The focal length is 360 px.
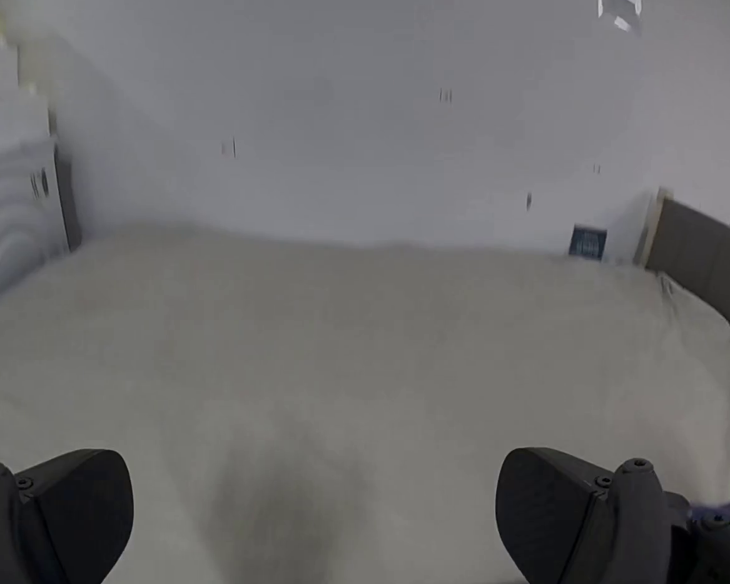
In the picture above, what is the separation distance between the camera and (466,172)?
1058 millimetres

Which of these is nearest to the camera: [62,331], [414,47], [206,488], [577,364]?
[206,488]

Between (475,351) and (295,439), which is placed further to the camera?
(475,351)

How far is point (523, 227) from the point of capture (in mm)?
1156

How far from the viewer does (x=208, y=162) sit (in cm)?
98.5

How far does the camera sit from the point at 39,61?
0.71 meters

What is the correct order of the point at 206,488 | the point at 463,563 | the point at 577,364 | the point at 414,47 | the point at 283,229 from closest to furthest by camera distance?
the point at 463,563, the point at 206,488, the point at 577,364, the point at 414,47, the point at 283,229

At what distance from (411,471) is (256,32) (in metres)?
1.11

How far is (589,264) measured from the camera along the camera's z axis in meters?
1.08

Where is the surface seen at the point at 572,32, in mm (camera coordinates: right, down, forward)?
(726, -837, 845)

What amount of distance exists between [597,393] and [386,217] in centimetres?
78.9

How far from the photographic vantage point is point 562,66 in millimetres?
904

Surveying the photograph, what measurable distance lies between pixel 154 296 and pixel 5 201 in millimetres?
601

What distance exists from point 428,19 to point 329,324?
0.91 m

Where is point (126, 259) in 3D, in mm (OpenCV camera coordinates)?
(-611, -83, 773)

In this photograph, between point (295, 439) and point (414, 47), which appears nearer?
point (295, 439)

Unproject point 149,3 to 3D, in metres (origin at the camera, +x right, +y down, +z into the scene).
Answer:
(-0.632, -0.904, 0.708)

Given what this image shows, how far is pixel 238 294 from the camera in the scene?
2.300 feet

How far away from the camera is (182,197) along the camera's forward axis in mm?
1027

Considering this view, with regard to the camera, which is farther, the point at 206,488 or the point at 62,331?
the point at 62,331

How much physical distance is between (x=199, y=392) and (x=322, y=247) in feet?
2.06

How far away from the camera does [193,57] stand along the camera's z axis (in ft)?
2.70

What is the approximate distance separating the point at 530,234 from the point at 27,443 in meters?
1.40
